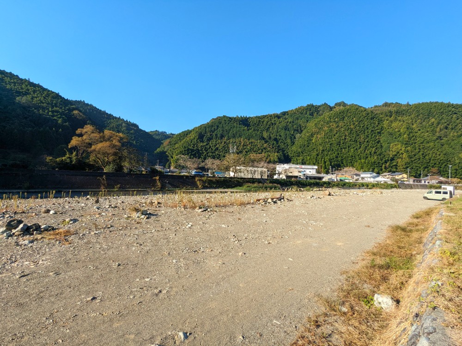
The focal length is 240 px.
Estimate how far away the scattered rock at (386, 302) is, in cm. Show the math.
Endpoints: (373, 296), (395, 306)
Actual size ≈ 38.5 cm
Apparent size = √((395 − 373)² + (306 − 296)²) = 24 px
Distance from the camera = focal length × actual size / apparent size = 240 × 38.5 / 24 = 385.0 cm
